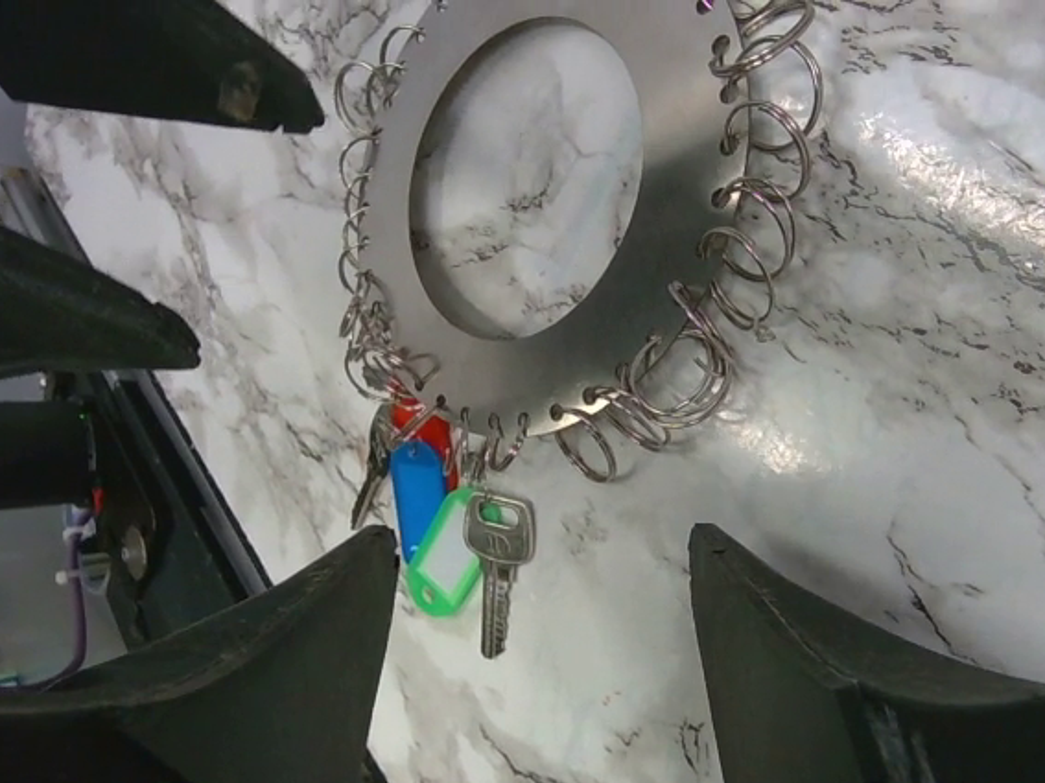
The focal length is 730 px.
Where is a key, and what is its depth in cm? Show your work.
Position in the image: (504, 544)
Edges: (499, 494), (499, 654)
Apparent size = 654 - 494 = 160 px
Real size: about 5.0 cm
Distance = focal length * real size / apparent size = 730 * 5.0 / 160 = 22.8 cm
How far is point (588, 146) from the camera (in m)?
0.19
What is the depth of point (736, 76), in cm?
16.0
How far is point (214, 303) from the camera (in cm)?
33.8
